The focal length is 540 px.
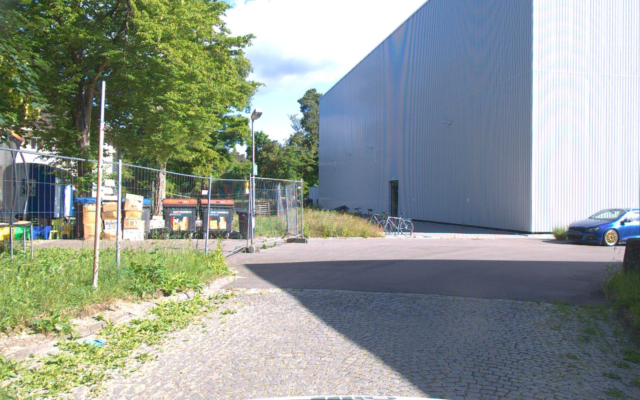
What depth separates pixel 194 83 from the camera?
19.7m

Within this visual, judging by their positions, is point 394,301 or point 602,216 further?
point 602,216

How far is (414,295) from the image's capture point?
8.42 m

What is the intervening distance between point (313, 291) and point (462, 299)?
2.34 metres

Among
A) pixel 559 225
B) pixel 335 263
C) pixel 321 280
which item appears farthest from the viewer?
pixel 559 225

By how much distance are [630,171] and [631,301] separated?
2129cm

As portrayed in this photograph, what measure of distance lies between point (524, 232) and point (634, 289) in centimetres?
1758

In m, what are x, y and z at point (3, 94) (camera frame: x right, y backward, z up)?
(-4.02, -6.73, 1.22)

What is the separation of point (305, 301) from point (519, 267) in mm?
6588

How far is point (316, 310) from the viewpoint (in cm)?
740

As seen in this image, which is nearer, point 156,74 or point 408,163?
point 156,74

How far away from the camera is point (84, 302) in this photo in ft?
22.1

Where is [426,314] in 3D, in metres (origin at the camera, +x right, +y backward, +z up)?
(1.36, -7.19, -1.50)

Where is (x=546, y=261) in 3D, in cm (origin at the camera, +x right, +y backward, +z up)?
(573, -1392, -160)

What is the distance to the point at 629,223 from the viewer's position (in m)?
20.2

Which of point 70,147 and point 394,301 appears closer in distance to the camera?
point 394,301

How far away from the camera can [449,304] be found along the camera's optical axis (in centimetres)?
774

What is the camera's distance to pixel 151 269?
8.22 meters

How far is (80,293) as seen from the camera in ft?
22.3

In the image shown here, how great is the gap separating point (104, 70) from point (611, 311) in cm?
1822

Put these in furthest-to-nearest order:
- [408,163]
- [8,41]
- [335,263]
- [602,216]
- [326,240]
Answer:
[408,163]
[602,216]
[326,240]
[335,263]
[8,41]

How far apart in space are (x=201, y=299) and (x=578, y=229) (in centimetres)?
1676

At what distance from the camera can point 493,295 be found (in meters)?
8.62
